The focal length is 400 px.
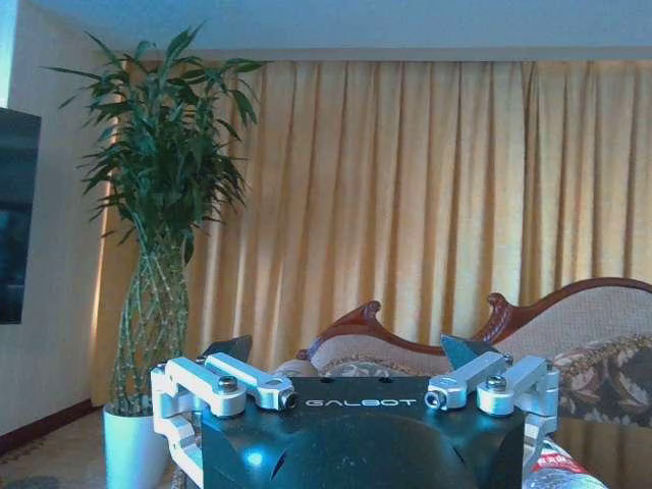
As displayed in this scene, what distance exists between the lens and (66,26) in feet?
7.26

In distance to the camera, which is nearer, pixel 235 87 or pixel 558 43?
pixel 558 43

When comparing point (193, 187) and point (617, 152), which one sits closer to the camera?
point (193, 187)

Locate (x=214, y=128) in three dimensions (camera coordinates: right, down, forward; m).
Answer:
(-0.607, -0.644, 2.133)

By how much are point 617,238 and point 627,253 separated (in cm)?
9.5

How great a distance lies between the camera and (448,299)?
93.21 inches

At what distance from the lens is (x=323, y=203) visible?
2501 millimetres

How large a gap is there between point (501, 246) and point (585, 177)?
2.116 feet

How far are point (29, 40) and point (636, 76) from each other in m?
3.35

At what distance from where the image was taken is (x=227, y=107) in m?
2.60

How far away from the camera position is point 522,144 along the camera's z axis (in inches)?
92.39

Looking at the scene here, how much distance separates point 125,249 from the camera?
8.569 feet

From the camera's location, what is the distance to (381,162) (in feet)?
8.10

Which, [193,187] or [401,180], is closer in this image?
[193,187]

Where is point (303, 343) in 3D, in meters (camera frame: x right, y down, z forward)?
(-0.153, 0.576, 2.447)

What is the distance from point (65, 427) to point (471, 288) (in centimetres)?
252.5

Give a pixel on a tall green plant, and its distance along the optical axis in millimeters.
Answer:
(164, 225), 1875 millimeters

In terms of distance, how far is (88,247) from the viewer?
250.2 centimetres
